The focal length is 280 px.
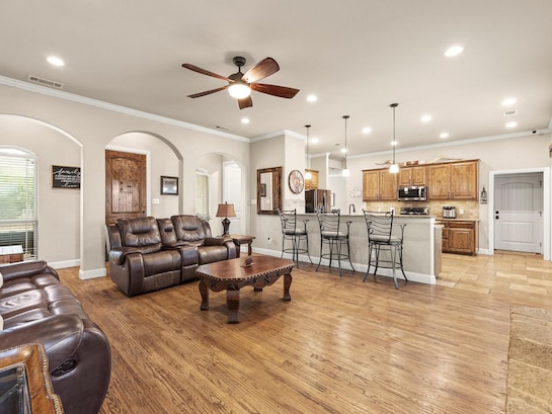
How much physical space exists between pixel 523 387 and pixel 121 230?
4715 millimetres

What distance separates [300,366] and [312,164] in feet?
25.5

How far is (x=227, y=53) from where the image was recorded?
10.3 feet

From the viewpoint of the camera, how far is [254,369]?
6.97 ft

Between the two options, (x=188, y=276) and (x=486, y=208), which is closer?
(x=188, y=276)

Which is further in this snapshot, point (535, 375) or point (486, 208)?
point (486, 208)

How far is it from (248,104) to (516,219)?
7.46 metres

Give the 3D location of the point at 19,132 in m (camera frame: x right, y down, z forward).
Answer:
(-4.50, -1.31, 4.78)

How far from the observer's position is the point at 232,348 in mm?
2421

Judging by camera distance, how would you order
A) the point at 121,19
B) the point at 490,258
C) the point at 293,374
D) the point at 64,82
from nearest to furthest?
the point at 293,374 → the point at 121,19 → the point at 64,82 → the point at 490,258

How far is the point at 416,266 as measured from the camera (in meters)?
4.58

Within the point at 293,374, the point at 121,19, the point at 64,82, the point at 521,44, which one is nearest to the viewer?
the point at 293,374

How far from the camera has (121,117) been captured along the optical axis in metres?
4.81

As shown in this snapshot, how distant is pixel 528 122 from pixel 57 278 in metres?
8.23

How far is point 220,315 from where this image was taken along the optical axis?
123 inches

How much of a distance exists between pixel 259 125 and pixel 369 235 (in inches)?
123

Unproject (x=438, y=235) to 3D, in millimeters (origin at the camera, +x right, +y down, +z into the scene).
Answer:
(2559, 449, 4631)

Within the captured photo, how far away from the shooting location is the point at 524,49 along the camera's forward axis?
310 cm

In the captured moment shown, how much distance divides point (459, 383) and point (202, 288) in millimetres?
2471

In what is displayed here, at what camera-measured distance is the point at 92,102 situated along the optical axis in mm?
4445

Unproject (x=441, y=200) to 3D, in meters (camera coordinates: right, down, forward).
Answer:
(4.29, -0.16, 7.61)

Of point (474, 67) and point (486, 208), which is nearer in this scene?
point (474, 67)

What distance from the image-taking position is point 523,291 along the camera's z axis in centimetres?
414
